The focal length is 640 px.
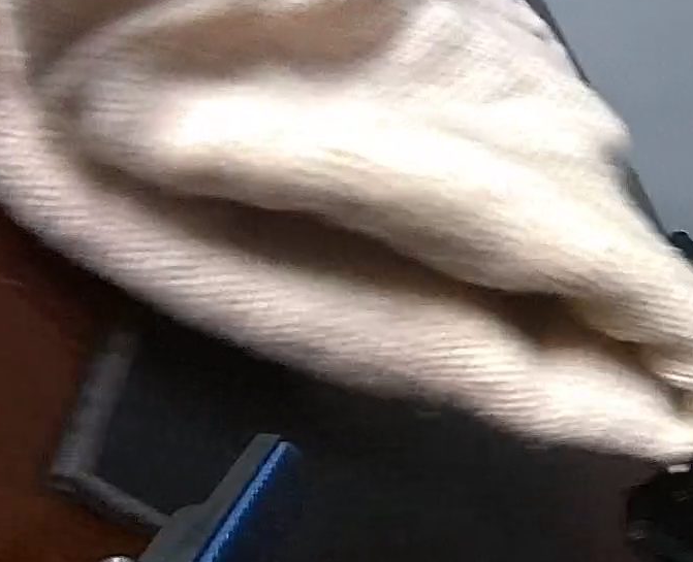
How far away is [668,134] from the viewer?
607 millimetres

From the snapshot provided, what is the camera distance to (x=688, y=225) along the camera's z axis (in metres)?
0.679

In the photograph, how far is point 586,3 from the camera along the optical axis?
530 millimetres

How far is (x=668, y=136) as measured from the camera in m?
0.607

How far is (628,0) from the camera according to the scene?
51.5 cm

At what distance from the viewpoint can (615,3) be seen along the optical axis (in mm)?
521
